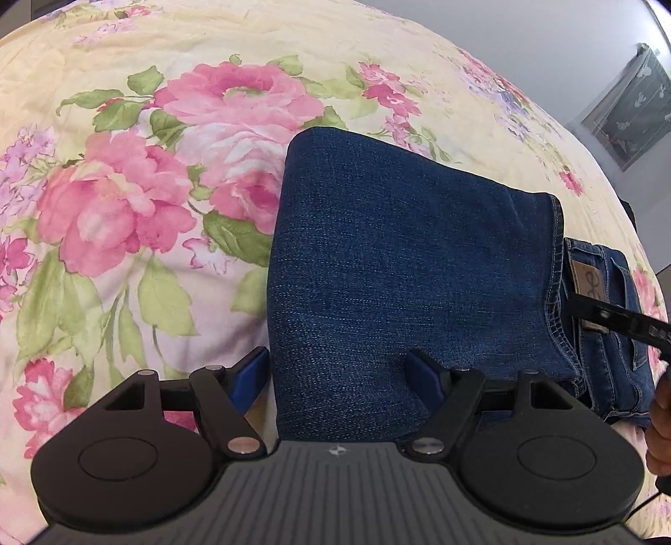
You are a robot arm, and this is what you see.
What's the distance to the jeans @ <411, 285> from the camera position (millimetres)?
Roughly 172 mm.
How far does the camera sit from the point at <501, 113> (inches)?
Maybe 19 in.
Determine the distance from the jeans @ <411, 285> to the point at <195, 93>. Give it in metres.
I get 0.22 m.
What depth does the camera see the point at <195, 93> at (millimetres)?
203 mm, roughly.
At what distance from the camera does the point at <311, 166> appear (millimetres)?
Approximately 181 mm.
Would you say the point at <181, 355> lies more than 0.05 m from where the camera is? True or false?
true
